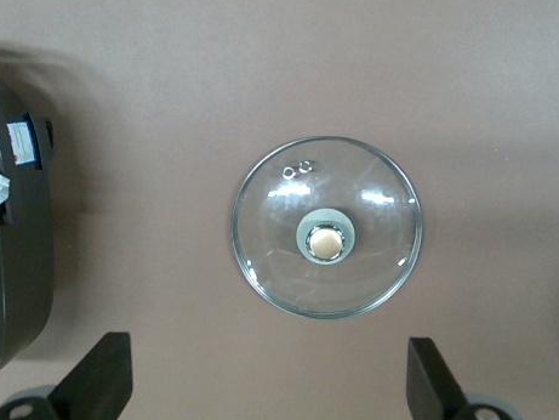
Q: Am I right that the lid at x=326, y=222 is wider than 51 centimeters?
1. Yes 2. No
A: 2
